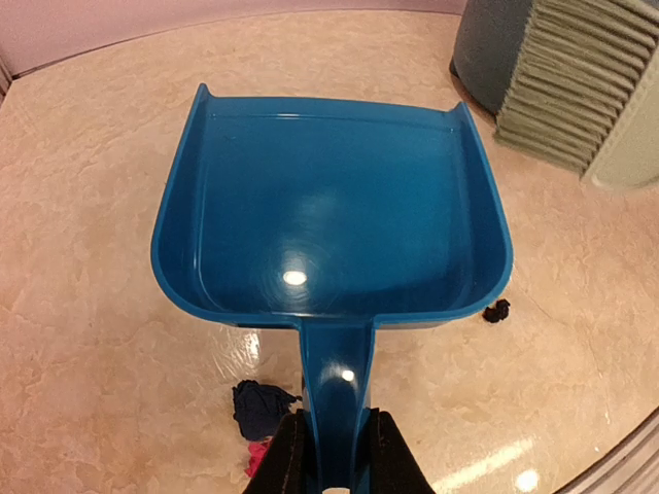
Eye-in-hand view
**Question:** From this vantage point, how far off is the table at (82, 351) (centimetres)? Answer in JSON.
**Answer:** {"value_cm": 25.6}

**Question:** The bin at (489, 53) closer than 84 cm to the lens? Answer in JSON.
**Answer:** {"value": true}

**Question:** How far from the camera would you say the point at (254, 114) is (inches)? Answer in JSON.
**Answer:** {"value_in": 5.7}

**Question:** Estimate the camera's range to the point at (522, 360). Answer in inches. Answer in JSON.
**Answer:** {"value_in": 11.6}

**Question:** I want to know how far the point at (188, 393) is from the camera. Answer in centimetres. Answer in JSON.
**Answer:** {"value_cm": 25.6}

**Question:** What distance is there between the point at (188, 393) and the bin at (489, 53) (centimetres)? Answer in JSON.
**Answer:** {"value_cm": 45.8}

